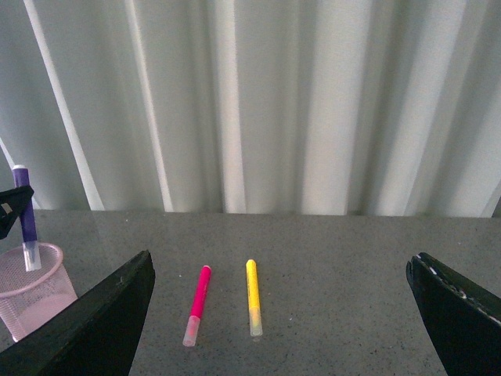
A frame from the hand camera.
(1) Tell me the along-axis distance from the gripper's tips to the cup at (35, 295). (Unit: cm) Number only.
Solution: 15.9
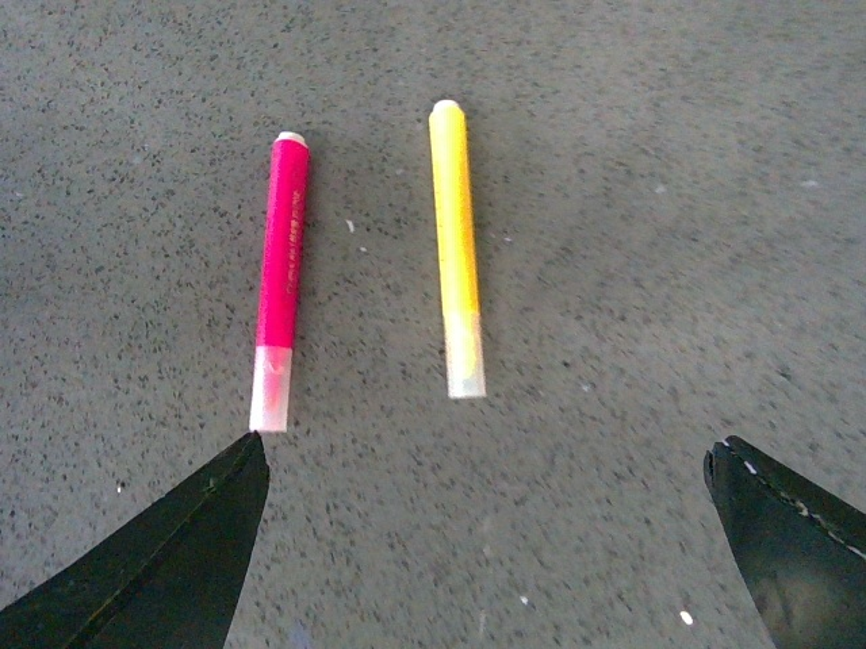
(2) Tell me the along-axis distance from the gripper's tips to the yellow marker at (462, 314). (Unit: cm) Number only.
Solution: 11.9
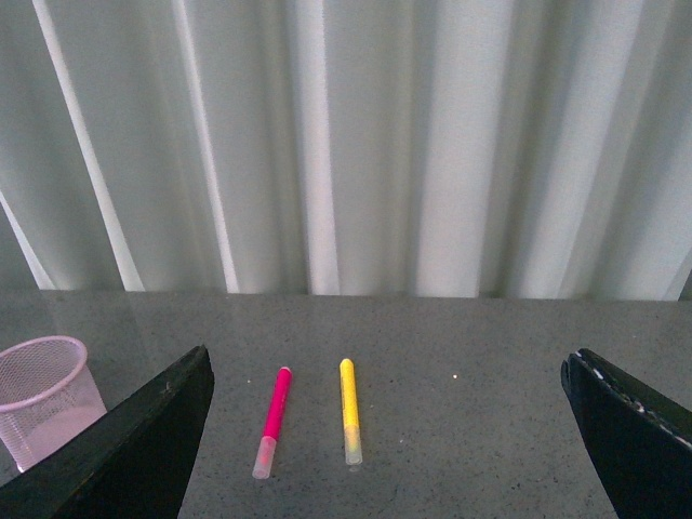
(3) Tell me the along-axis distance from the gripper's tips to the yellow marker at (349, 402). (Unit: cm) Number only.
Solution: 24.4
